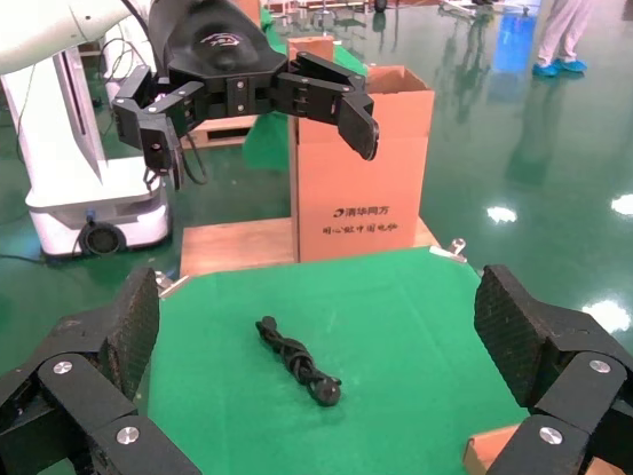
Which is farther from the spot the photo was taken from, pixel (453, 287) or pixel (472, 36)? pixel (472, 36)
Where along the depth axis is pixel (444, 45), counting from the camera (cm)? About 506 centimeters from the camera.
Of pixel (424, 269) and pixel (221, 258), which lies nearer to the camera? Pixel (424, 269) sits closer.
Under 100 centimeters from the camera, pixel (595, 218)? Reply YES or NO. NO.
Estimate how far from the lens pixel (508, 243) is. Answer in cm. About 220 centimeters.
